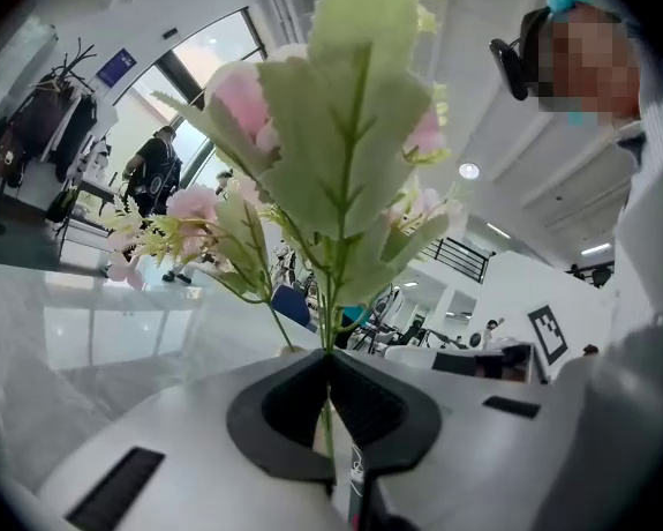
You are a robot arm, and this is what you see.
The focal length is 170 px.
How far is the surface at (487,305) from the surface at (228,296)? 5.49 meters
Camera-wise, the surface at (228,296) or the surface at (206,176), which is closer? the surface at (228,296)
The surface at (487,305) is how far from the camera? 3.66 meters
